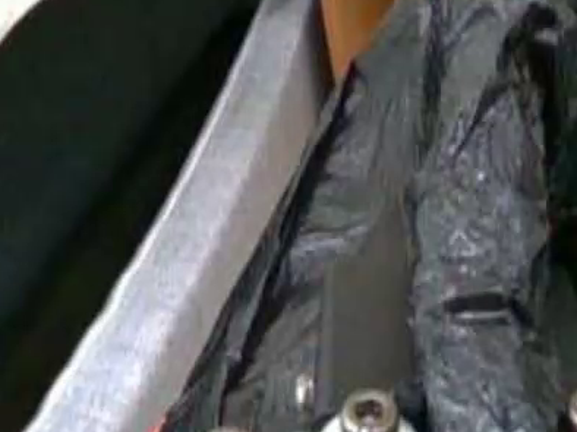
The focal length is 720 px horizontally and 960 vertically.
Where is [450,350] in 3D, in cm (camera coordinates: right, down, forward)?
(2.2, 1.4, 9.4)

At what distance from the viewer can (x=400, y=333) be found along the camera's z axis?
10.4cm

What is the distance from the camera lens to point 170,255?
0.46 meters

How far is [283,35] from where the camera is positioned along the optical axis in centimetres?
62.2

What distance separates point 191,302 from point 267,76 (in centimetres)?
19.7

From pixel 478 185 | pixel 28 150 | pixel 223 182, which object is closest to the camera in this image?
pixel 478 185

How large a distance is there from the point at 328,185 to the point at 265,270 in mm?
16

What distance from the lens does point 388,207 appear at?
120mm

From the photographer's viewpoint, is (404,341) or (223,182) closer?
(404,341)

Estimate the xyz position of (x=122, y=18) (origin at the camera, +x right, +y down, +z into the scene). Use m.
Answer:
(-0.110, -0.099, 0.502)

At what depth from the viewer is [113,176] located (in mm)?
503

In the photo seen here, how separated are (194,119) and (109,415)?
0.24 meters

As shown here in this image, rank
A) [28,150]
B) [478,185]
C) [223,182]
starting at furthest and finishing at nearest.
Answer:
[223,182], [28,150], [478,185]

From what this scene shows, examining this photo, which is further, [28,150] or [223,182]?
[223,182]

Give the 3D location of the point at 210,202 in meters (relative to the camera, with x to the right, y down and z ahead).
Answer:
(-0.050, -0.006, 0.490)

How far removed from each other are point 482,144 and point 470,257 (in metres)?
0.01

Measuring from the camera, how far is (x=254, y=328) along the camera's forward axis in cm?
12.3

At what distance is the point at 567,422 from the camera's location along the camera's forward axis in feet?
0.30

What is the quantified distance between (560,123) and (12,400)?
0.37m

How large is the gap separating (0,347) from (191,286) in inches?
4.24

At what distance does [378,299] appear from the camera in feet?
0.36

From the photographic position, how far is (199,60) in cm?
59.2
